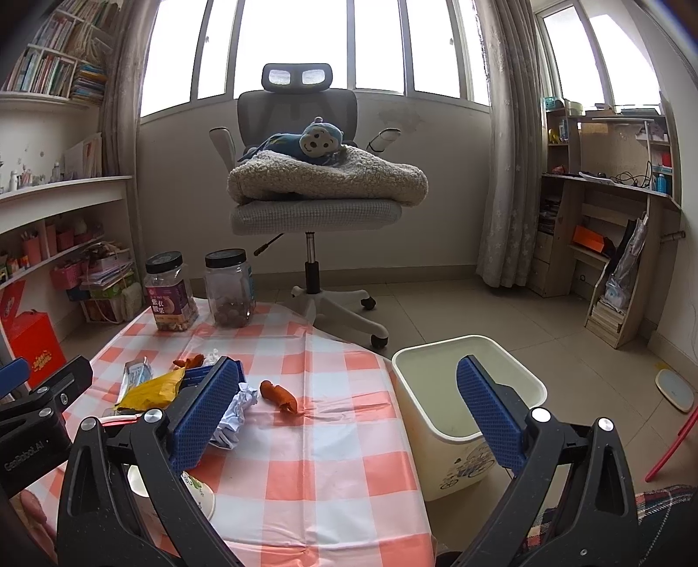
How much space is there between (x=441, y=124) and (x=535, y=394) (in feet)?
4.709

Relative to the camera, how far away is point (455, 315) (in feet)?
3.745

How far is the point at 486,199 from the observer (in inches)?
50.85

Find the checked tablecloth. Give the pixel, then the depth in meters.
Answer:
(332,479), 0.239 meters

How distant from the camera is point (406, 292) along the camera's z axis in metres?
1.394

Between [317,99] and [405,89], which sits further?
[405,89]

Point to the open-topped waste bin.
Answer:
(436, 418)

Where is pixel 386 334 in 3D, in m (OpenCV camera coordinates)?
(0.126, 0.168, 0.895)

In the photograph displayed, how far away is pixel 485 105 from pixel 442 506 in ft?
6.179

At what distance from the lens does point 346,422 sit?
12.72 inches

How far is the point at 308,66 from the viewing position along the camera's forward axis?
0.907 meters

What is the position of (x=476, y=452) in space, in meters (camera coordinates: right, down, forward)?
(0.185, 0.243, 0.304)

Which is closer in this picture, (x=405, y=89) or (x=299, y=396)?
(x=299, y=396)

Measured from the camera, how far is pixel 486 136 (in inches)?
50.89

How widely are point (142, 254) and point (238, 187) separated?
104.0cm

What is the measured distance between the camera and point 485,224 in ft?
4.389

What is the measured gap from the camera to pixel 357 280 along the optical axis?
4.941ft

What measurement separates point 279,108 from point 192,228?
0.780m
